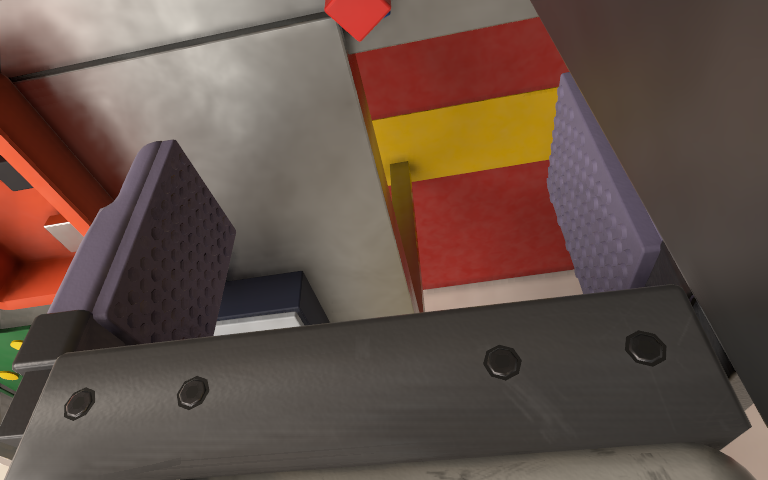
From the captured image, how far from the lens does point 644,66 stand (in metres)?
0.07

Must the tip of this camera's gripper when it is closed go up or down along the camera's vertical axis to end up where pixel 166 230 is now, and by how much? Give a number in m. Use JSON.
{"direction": "down", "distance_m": 0.019}

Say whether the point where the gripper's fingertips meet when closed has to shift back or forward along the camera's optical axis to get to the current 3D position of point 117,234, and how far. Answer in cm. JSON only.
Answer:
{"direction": "back", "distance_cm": 2.9}

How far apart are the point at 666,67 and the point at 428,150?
4.716 feet

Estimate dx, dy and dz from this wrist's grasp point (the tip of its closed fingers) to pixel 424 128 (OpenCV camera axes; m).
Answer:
(0.123, -0.310, 1.281)

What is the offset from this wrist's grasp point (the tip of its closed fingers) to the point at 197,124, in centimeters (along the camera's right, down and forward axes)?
(-14.8, -7.3, 25.6)

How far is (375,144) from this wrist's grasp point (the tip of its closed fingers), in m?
0.32

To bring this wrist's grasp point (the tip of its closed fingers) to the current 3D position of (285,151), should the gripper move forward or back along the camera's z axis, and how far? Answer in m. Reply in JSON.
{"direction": "forward", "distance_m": 0.279}

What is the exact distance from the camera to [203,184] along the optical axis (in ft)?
0.43

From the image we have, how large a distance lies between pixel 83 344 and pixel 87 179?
0.39m

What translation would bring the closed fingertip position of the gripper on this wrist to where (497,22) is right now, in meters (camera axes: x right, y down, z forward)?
(0.084, -0.135, 0.211)

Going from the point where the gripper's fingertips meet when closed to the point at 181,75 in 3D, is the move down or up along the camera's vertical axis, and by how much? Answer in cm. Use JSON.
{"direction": "up", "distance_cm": 10.1}

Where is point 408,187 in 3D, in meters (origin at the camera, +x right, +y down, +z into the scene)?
(0.073, -0.157, 1.423)

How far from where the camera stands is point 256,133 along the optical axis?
394 mm

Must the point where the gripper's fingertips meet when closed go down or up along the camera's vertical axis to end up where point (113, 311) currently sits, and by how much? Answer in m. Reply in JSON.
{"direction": "down", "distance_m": 0.034}

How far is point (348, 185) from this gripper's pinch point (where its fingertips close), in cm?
31.3

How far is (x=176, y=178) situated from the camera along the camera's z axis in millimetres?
118

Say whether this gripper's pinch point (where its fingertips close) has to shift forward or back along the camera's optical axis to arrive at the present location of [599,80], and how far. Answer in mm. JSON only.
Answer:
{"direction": "back", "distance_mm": 44}

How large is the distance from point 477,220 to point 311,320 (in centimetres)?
127.4

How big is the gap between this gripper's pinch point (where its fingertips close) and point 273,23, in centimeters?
25.4
